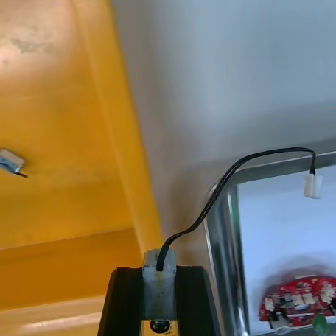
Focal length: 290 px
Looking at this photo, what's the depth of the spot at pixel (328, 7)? 19.6 cm
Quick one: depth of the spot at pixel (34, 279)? 23.9 cm
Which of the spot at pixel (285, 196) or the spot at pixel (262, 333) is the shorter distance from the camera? The spot at pixel (285, 196)
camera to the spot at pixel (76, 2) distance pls 12.9 cm
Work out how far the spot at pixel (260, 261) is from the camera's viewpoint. 29.2 cm
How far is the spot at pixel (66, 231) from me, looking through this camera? 26.8 cm
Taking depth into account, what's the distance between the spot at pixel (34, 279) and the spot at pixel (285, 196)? 22.1 cm
